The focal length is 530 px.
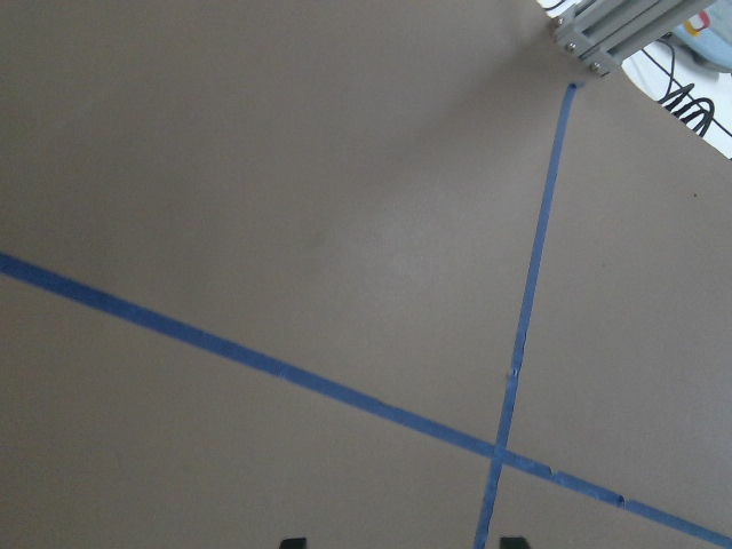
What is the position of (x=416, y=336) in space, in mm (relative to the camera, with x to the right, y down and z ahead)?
(34, 40, 359)

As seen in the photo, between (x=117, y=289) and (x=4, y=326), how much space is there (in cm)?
5.3

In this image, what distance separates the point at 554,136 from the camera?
465mm

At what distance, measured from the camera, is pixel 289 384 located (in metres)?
0.313

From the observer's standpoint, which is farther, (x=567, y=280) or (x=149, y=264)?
(x=567, y=280)

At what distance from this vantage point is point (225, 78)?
1.100 ft

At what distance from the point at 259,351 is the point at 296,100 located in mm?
169

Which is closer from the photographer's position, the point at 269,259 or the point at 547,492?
the point at 269,259

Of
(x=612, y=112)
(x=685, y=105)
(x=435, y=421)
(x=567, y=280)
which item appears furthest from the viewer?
(x=685, y=105)

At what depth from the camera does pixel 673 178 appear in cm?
53.6

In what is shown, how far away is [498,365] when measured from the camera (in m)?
0.385

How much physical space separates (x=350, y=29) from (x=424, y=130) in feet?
0.299

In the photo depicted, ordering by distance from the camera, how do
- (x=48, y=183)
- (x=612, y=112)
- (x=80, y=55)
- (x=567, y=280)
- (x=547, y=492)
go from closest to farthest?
(x=48, y=183), (x=80, y=55), (x=547, y=492), (x=567, y=280), (x=612, y=112)

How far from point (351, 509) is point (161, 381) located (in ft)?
0.436

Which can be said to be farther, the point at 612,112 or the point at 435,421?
the point at 612,112

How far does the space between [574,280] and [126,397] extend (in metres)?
0.345

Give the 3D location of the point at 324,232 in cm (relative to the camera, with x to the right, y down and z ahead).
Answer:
(-2.7, -2.9, 34.4)

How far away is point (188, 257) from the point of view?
0.990ft

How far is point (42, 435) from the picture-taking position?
25.4cm

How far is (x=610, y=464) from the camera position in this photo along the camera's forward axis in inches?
16.29

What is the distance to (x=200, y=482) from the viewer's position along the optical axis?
0.281 metres

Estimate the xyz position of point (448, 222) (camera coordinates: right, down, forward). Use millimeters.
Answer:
(61, -41, 393)

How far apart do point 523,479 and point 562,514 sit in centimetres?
4.4
